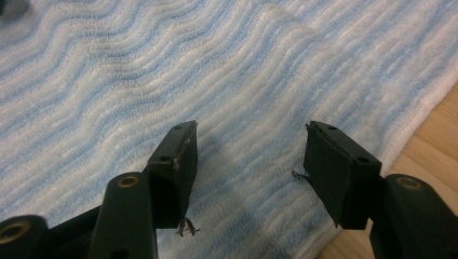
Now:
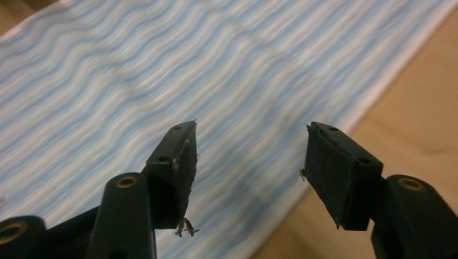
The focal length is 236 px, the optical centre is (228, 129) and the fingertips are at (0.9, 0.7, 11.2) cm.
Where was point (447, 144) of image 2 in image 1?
out of view
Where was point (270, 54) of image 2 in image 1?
[299, 31]
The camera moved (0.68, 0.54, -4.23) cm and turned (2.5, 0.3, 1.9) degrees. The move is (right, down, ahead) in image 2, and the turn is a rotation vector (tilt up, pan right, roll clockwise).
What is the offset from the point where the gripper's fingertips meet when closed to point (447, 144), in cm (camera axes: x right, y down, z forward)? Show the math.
Match in image 1: out of view, so can't triangulate
Estimated depth ≈ 15.0 cm
Right of the camera ≈ 14.1 cm
Down from the camera ≈ 1.0 cm
Offset = (right, down, depth) - fingertips = (14.1, 1.0, 15.0) - (0.9, 0.7, 11.2) = (13.2, 0.3, 3.8) cm
Between the fingers? no
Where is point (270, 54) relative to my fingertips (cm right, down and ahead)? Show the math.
Match in image 1: (299, 31)
Lens distortion: small
Corrected for the turn = (299, 31) rotated by (-2.5, -0.3, -1.9) degrees = (293, 41)
Disparity in x = 293 - 270 = 23 px
Pixels from centre = 293 - 228 = 65 px
Depth = (focal length * move right - pixels from centre * move ahead) / disparity = (236 * 0.68 - 65 * (-4.23)) / 23 = (160.48 - (-274.95)) / 23 = 435.43 / 23 = 18.9 cm
Right of the camera = (x - centre x) * depth / focal length = (270 - 228) * 18.9 / 236 = 3.4 cm
Down from the camera = (y - centre y) * depth / focal length = (54 - 129) * 18.9 / 236 = -6.0 cm
Offset = (right, down, depth) - fingertips = (3.4, -6.0, 18.9) - (0.9, 0.7, 11.2) = (2.5, -6.7, 7.7) cm
Between the fingers? no
